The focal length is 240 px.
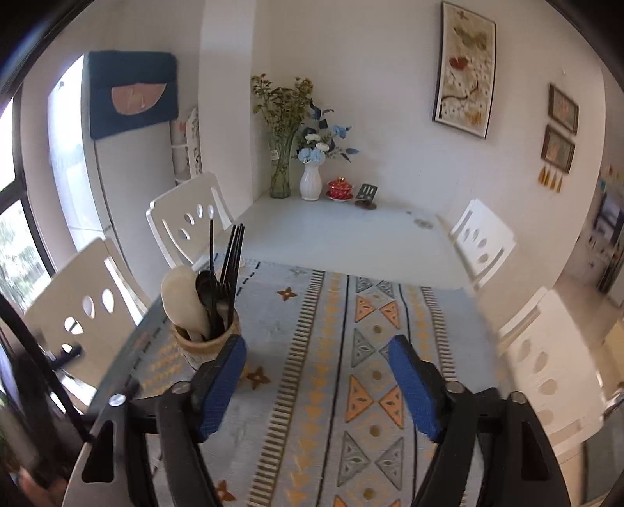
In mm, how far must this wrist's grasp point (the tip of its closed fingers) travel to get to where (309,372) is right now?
255

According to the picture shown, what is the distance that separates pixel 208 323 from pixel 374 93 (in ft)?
3.15

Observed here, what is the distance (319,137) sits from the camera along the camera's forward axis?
0.81 meters

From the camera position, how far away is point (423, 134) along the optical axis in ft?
2.56

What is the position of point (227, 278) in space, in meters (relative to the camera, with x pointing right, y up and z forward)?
(-0.106, -0.003, 0.288)

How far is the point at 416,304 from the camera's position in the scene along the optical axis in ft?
1.60

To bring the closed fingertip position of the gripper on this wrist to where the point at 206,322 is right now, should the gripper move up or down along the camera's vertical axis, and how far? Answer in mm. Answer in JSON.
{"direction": "down", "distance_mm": 26}

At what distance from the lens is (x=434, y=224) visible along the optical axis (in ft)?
2.86

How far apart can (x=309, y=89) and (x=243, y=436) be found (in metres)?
1.02

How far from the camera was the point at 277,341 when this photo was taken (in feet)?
1.32

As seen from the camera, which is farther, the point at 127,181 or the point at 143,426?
the point at 127,181

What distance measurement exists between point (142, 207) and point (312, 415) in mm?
1108

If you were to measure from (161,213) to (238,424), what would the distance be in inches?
22.37

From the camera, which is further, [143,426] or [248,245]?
[248,245]

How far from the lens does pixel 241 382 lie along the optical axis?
33.3cm

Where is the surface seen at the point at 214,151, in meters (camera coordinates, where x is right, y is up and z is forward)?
(-0.386, 0.491, 0.801)

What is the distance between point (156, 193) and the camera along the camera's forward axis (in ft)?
3.09

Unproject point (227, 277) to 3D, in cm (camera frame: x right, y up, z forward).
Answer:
(-10.6, -0.1, 28.8)

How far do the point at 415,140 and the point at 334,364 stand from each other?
0.91m

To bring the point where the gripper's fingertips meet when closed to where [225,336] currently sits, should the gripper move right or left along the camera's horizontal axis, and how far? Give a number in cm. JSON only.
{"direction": "left", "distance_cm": 10.5}

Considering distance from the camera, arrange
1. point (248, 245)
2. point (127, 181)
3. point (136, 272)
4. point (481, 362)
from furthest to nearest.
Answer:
point (136, 272)
point (127, 181)
point (248, 245)
point (481, 362)

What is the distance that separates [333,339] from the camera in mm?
411

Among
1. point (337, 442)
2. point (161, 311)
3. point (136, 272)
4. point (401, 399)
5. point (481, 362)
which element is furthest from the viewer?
point (136, 272)

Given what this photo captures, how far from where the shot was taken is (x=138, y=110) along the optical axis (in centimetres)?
62.0

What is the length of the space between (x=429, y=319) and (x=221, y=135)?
35.83 inches

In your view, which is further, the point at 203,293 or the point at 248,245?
the point at 248,245

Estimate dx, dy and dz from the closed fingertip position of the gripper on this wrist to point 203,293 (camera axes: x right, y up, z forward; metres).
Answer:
(-0.141, 0.015, 0.158)
